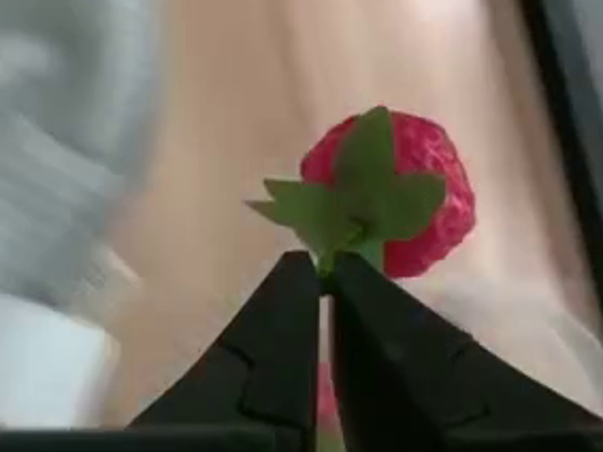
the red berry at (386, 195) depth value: 4.8 inches
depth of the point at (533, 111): 13.3 inches
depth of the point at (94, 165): 8.8 inches
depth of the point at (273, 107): 10.6 inches
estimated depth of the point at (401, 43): 12.1 inches
